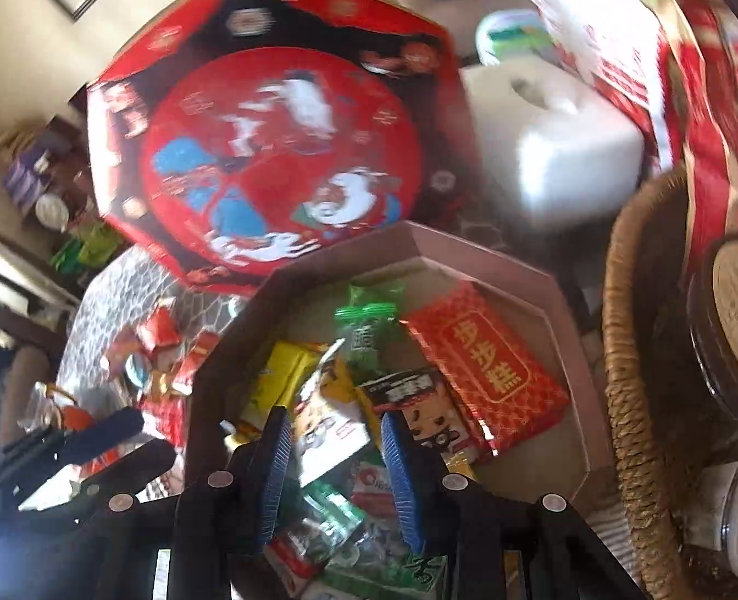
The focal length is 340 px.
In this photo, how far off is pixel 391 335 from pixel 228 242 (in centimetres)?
14.2

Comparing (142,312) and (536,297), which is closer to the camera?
(536,297)

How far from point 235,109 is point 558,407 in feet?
0.829

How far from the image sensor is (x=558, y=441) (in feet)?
0.542

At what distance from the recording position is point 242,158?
188 millimetres

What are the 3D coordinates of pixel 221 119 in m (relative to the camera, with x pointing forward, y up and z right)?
(0.164, 0.108, -0.082)

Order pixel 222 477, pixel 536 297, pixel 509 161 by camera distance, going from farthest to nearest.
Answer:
pixel 509 161 > pixel 536 297 > pixel 222 477

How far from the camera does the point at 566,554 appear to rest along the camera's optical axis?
48 millimetres

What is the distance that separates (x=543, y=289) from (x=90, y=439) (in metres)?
0.288

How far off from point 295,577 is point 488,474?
0.135 metres

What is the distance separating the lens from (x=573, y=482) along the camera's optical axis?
0.151 m

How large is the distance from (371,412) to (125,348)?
0.373 m

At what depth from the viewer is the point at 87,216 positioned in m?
1.065

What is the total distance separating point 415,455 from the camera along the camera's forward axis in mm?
90

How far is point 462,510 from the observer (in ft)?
0.210

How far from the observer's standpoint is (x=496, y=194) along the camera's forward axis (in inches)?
10.63

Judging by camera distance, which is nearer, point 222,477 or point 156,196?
point 222,477

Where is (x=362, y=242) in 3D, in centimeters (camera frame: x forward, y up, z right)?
(25.2, 4.3, -0.5)

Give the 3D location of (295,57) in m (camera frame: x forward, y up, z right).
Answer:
(0.142, 0.129, -0.034)

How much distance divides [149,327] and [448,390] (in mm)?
355

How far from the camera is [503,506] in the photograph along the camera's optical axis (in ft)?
0.222

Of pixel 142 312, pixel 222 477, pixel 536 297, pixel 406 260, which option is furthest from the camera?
pixel 142 312

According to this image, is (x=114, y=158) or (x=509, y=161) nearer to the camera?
(x=114, y=158)
